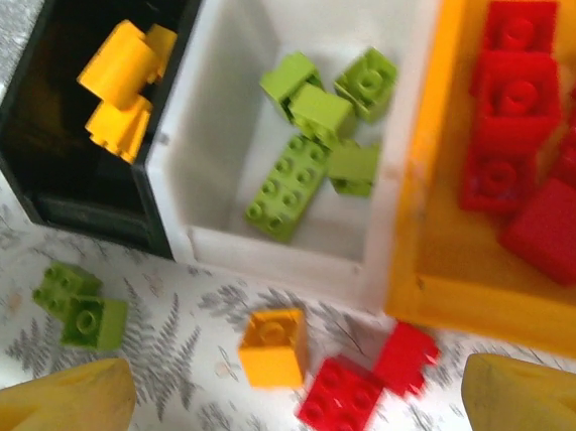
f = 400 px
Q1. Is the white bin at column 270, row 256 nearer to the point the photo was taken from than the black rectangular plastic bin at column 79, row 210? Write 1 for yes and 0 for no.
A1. 1

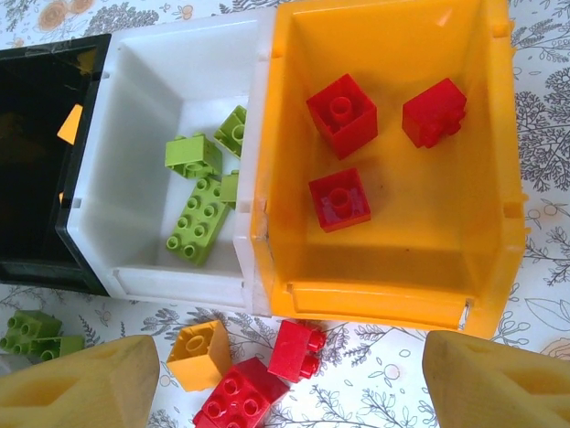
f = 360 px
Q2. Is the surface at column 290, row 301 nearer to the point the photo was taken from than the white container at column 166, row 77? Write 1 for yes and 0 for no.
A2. 1

